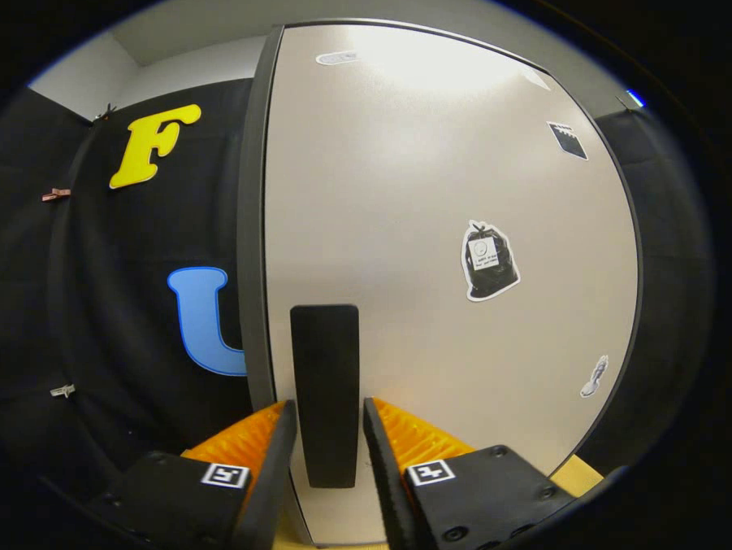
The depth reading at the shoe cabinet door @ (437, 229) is 15.2 cm.
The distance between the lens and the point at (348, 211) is 15.1 cm.
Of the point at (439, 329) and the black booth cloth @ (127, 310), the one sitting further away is the black booth cloth @ (127, 310).
